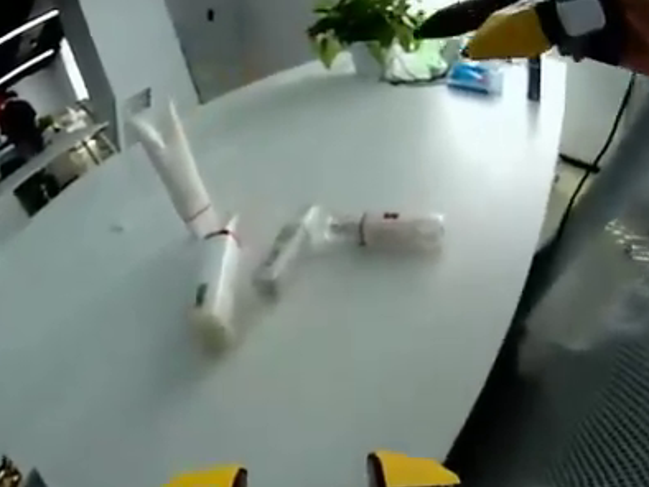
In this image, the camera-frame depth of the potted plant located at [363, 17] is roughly 90.1 cm.
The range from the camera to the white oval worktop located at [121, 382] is 27.4 cm.
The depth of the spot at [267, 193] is 49.7 cm.
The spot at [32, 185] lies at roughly 290.4 cm from the camera.
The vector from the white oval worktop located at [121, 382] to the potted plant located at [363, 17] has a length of 108.2 cm.
